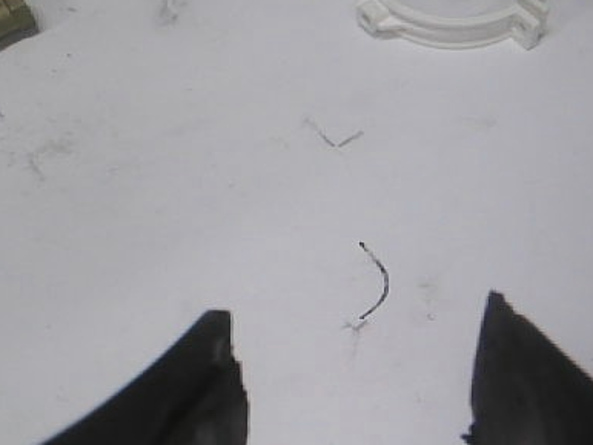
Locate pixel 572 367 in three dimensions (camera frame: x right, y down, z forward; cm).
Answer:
(3.7, 1.9, 9.8)

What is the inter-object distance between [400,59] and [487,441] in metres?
0.356

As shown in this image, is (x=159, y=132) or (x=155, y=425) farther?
(x=159, y=132)

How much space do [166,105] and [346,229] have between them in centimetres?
13.3

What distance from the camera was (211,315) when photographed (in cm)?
11.8

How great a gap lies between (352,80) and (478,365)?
324 mm

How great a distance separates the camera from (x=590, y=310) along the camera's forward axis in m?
0.354

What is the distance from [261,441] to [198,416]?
0.255m

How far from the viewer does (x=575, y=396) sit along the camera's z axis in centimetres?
9.0

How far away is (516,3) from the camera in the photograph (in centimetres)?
43.1

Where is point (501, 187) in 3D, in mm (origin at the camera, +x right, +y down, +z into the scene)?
(109, -18, 392)

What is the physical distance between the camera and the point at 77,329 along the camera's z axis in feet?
1.233

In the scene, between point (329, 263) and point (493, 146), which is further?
point (493, 146)

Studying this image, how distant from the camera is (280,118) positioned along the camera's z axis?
42.8cm

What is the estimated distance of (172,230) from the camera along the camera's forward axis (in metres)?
0.398

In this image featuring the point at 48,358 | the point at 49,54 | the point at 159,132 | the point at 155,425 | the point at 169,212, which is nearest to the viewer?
the point at 155,425

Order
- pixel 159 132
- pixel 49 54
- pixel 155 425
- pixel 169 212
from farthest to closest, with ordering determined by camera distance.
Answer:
pixel 49 54, pixel 159 132, pixel 169 212, pixel 155 425

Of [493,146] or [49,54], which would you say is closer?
[493,146]

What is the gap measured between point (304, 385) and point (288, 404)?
0.44 inches

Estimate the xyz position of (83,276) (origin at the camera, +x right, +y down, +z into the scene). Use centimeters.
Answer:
(-10.5, 2.7, 39.0)

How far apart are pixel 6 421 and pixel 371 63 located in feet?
0.872

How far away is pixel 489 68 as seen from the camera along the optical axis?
17.05 inches

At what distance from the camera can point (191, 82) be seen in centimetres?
44.6
